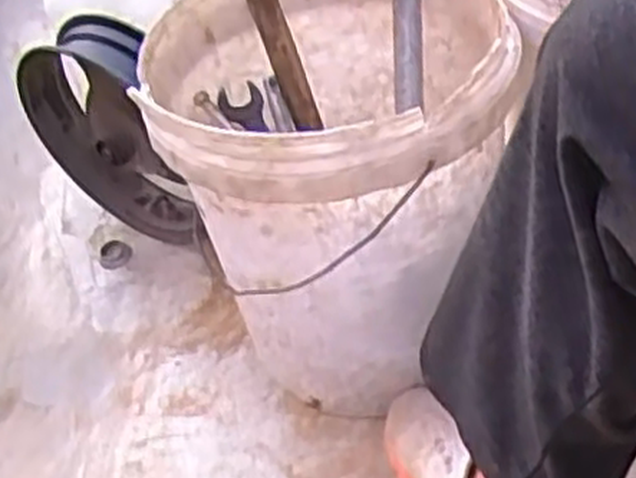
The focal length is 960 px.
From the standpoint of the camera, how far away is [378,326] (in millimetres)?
832

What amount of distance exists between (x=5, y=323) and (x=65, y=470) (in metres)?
0.26

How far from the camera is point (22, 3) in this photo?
5.327ft

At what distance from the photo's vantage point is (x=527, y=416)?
65.3cm

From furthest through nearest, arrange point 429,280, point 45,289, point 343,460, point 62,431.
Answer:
point 45,289
point 62,431
point 343,460
point 429,280

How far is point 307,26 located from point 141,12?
292mm

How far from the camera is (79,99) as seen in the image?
1126 millimetres

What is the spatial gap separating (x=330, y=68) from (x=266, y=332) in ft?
0.93

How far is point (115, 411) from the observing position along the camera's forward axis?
100.5cm

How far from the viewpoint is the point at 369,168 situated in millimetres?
709

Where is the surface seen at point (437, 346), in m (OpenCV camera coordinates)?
(0.091, 0.082, 0.723)

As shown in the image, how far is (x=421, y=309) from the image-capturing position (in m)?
0.84

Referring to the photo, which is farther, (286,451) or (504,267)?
(286,451)

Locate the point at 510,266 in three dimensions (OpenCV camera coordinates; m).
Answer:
(0.124, 0.018, 0.611)

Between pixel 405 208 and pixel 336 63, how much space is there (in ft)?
0.94

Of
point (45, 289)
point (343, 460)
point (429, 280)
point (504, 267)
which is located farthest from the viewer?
point (45, 289)

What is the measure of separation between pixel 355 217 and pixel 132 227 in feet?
1.66

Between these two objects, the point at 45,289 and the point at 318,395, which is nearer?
the point at 318,395

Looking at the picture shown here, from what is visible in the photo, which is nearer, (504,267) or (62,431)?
(504,267)

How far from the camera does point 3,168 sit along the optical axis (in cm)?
137.6

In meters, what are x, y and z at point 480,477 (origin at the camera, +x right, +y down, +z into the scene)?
(0.123, 0.181, 0.719)

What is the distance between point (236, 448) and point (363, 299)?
23.2 centimetres

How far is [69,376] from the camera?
1067mm
